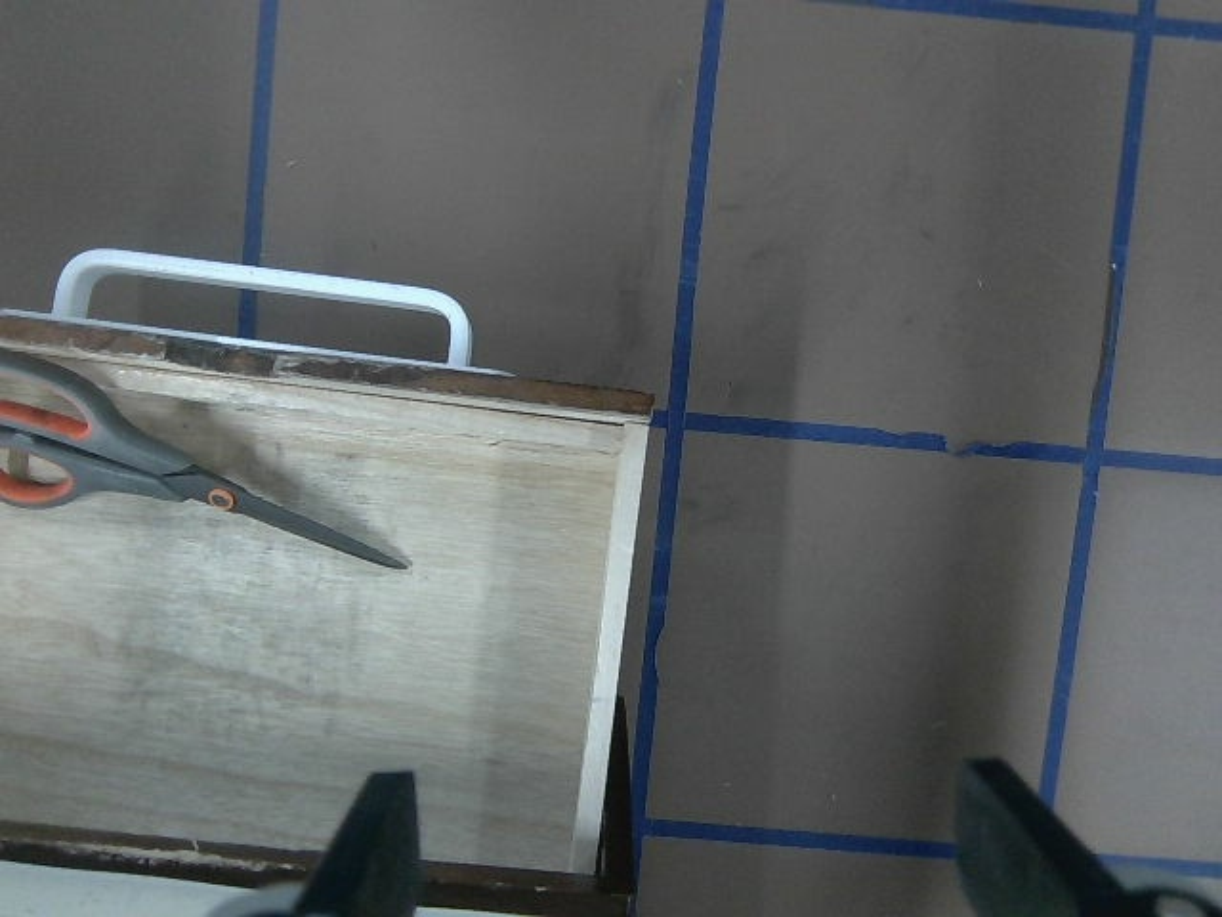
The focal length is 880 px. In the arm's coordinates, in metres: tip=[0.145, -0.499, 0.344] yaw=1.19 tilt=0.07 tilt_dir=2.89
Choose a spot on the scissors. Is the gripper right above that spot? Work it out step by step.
Scissors: pixel (100, 449)
Going straight down, the gripper lands at: (644, 545)
Offset right in the picture ≈ -0.217 m
Offset up in the picture ≈ 0.062 m
Picture right, in the arm's axes = (cos(yaw), sin(yaw)) = (cos(1.19), sin(1.19)) = (0.372, 0.928)
Picture up, in the arm's axes = (-sin(yaw), cos(yaw)) = (-0.928, 0.372)
Move = offset right × picture right + offset up × picture up = -0.217 × (0.372, 0.928) + 0.062 × (-0.928, 0.372) = (-0.138, -0.178) m
New position = tip + move = (0.145, -0.499) + (-0.138, -0.178) = (0.007, -0.677) m
Distance to move = √((-0.138)² + (-0.178)²) = 0.225 m
Lined up (within 0.02 m)? 0.225 ≥ 0.02, so no
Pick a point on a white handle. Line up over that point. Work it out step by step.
White handle: pixel (86, 268)
Going straight down, the gripper lands at: (644, 545)
Offset right in the picture ≈ -0.227 m
Offset up in the picture ≈ 0.135 m
Picture right, in the arm's axes = (cos(yaw), sin(yaw)) = (cos(1.19), sin(1.19)) = (0.372, 0.928)
Picture up, in the arm's axes = (-sin(yaw), cos(yaw)) = (-0.928, 0.372)
Move = offset right × picture right + offset up × picture up = -0.227 × (0.372, 0.928) + 0.135 × (-0.928, 0.372) = (-0.210, -0.160) m
New position = tip + move = (0.145, -0.499) + (-0.210, -0.160) = (-0.065, -0.659) m
Distance to move = √((-0.210)² + (-0.160)²) = 0.264 m
Lined up before the move (within 0.02 m)? 0.264 ≥ 0.02, so no
